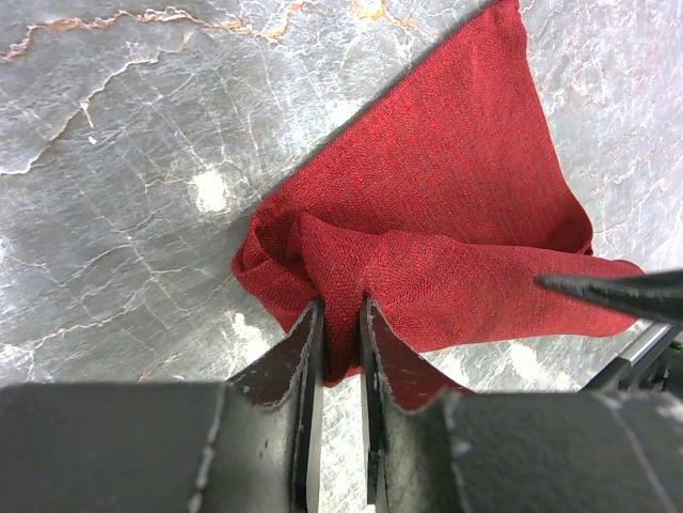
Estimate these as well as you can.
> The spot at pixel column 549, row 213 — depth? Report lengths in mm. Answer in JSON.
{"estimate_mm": 273}
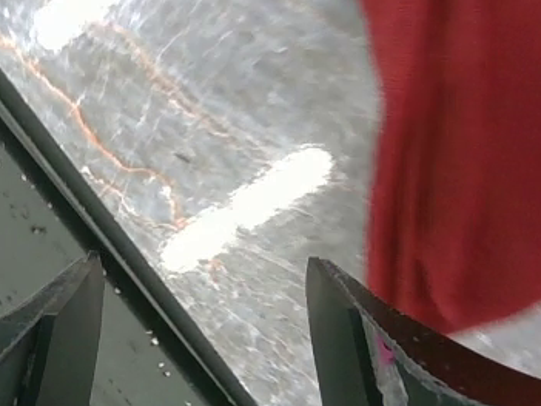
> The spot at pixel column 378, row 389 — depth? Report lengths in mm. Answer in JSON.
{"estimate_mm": 90}
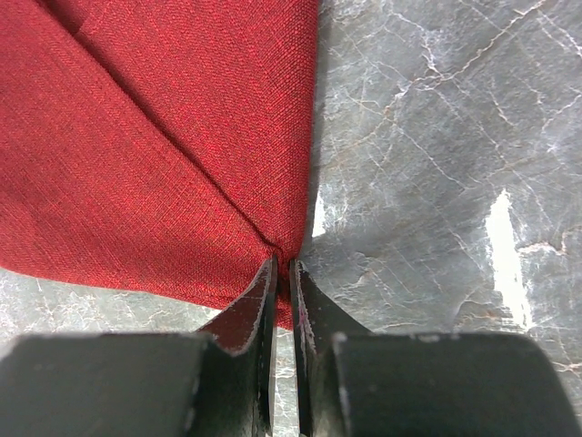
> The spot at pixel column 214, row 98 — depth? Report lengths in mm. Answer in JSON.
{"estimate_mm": 146}
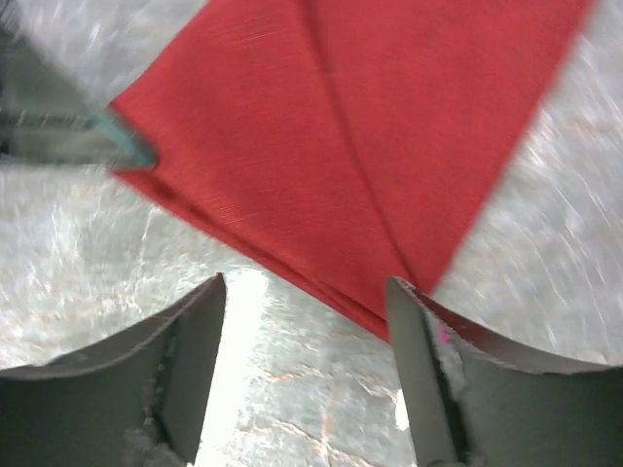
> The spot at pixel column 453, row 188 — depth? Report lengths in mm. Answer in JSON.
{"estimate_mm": 222}
